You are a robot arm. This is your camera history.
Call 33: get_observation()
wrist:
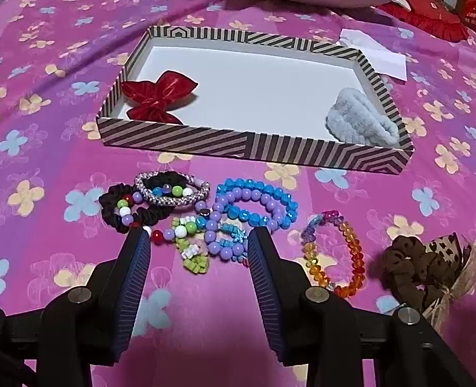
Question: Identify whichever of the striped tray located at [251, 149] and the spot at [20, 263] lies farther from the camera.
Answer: the striped tray located at [251, 149]

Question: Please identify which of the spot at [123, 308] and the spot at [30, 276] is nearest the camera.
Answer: the spot at [123, 308]

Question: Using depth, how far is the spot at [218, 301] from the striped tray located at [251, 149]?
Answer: roughly 14.6 centimetres

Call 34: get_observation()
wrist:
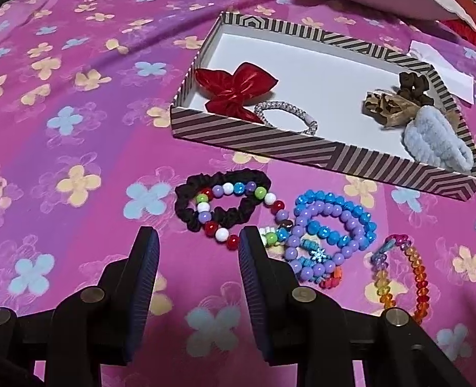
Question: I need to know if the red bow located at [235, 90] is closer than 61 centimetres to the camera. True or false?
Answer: true

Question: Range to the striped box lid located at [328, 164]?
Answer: roughly 27.8 centimetres

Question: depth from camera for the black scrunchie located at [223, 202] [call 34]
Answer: roughly 25.4 centimetres

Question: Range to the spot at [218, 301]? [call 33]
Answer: roughly 22.4 centimetres

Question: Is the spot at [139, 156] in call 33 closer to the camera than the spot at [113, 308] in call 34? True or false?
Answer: false

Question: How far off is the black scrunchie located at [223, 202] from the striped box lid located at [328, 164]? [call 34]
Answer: roughly 10.3 centimetres

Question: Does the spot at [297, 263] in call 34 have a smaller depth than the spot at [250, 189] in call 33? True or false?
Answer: true

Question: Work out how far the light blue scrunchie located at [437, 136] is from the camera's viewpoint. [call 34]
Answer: roughly 27.7 centimetres

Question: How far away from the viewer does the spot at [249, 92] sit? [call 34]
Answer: roughly 30.8 centimetres

